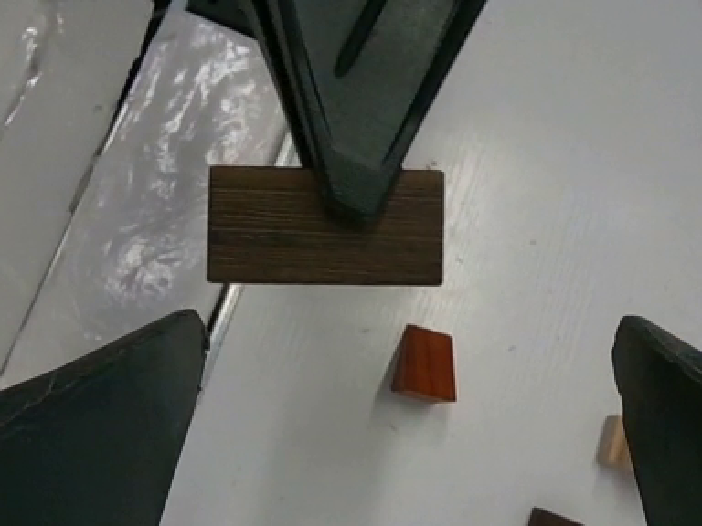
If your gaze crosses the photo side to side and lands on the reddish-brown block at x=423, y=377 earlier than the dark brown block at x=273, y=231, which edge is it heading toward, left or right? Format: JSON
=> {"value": "left"}
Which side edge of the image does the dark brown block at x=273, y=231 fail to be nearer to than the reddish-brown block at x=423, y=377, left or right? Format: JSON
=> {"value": "right"}
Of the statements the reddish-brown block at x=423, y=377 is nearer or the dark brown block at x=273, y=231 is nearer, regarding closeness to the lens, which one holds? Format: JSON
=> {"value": "the dark brown block is nearer"}
